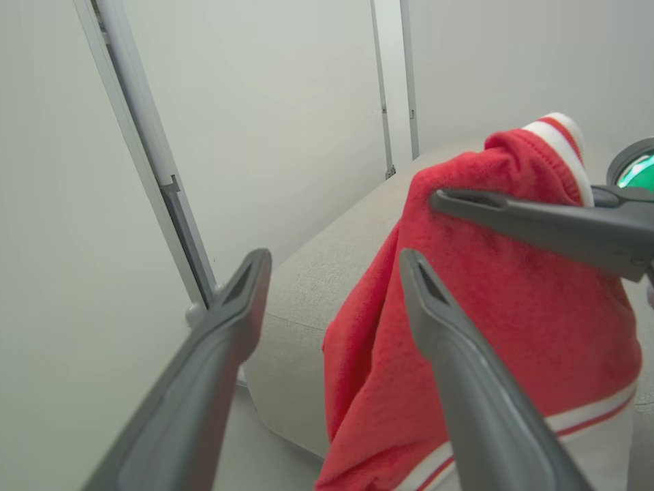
The actual distance between the surface at 73,376 and the surface at 208,139 is close to 49 centimetres.
From the surface at 104,338 to the surface at 437,28 it is 132 centimetres.
As far as I can tell, the surface at 104,338 is 57 centimetres from the camera.
The surface at 437,28 has a depth from the camera of 112 centimetres.
